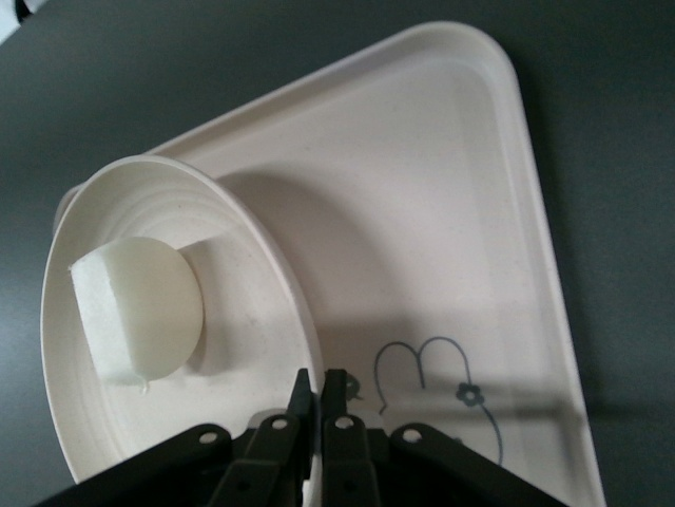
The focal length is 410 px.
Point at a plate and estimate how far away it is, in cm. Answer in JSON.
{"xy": [249, 354], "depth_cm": 20.1}
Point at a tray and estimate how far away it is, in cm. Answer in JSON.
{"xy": [422, 202], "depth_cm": 17.0}
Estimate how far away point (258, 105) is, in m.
0.204
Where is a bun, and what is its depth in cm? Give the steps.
Location: (138, 306)
Edge pixels: (124, 238), (159, 378)
Span in pixels = √((159 − 124)² + (378 − 238)²) = 144 px
Actual span ≈ 6.4 cm
Depth = focal length × actual span ÷ span in pixels = 410 × 6.4 ÷ 144 = 18.2 cm
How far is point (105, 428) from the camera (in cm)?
23.6
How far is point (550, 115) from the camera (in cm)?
14.9
